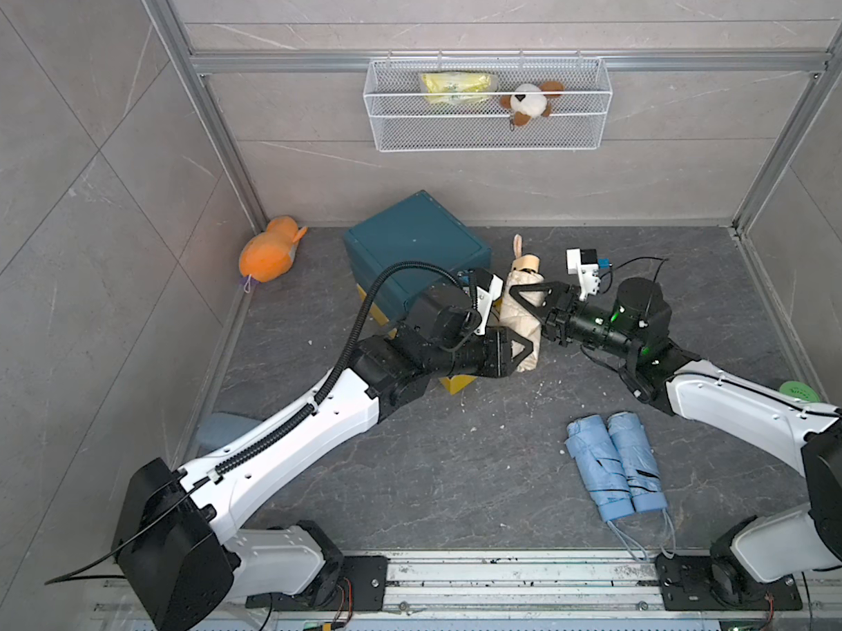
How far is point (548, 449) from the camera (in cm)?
88.4
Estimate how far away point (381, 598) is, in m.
0.739
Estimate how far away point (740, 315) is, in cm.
106.6
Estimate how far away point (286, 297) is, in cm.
110.3
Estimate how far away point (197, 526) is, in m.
0.397
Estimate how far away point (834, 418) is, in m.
0.476
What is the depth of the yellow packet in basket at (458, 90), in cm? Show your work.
True size ≈ 12.7 cm
Edge pixels: (421, 90), (494, 90)
Size in the image = 494 - 421 = 73 px
Focal length ≈ 500 px
Depth = focal length * true size / size in the image = 500 * 12.7 / 73 = 87.0 cm
